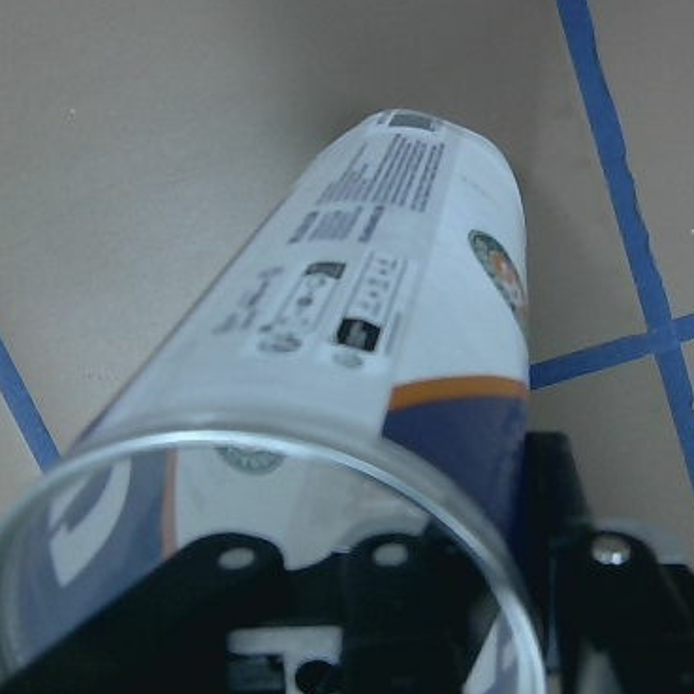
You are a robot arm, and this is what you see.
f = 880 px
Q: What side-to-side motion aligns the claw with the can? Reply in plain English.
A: The off-center distance of the can from the gripper centerline is 30 mm left.
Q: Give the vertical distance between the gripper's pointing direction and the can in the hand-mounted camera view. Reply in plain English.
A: Viewed through the wrist-mounted camera, the can is displaced vertically from the gripper's boresight by 21 mm up.
